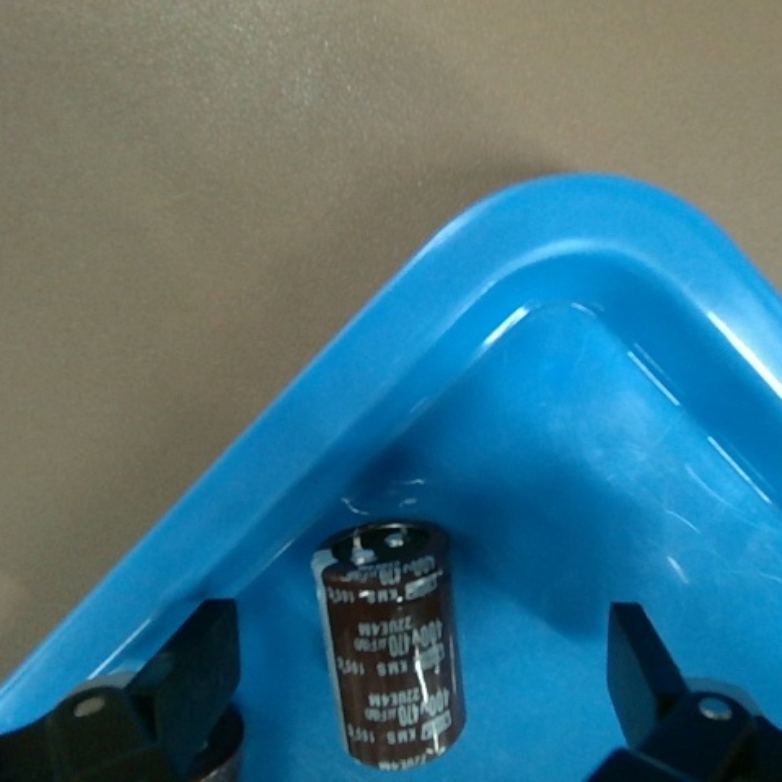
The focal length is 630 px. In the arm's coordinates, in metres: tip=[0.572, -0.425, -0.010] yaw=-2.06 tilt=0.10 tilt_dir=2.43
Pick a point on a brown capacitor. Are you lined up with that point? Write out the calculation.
Brown capacitor: pixel (395, 644)
Where the gripper would land: (423, 636)
Offset right in the image ≈ -0.002 m
Offset up in the image ≈ 0.018 m
Image right, in the arm's axes = (cos(yaw), sin(yaw)) = (cos(-2.06), sin(-2.06)) = (-0.470, -0.883)
Image up, in the arm's axes = (-sin(yaw), cos(yaw)) = (0.883, -0.470)
Move = offset right × image right + offset up × image up = -0.002 × (-0.470, -0.883) + 0.018 × (0.883, -0.470) = (0.017, -0.007) m
Goal = tip + move = (0.572, -0.425) + (0.017, -0.007) = (0.589, -0.432) m
Length of the move = √(0.017² + (-0.007)²) = 0.018 m
Lined up (within 0.02 m)? 0.018 < 0.02, so yes
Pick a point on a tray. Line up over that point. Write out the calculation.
Tray: pixel (590, 214)
Where the gripper would land: (423, 636)
Offset right in the image ≈ 0.035 m
Offset up in the image ≈ 0.102 m
Image right, in the arm's axes = (cos(yaw), sin(yaw)) = (cos(-2.06), sin(-2.06)) = (-0.470, -0.883)
Image up, in the arm's axes = (-sin(yaw), cos(yaw)) = (0.883, -0.470)
Move = offset right × image right + offset up × image up = 0.035 × (-0.470, -0.883) + 0.102 × (0.883, -0.470) = (0.074, -0.079) m
Goal = tip + move = (0.572, -0.425) + (0.074, -0.079) = (0.646, -0.504) m
Length of the move = √(0.074² + (-0.079)²) = 0.108 m
Lined up to begin with (within 0.02 m)? 0.108 ≥ 0.02, so no
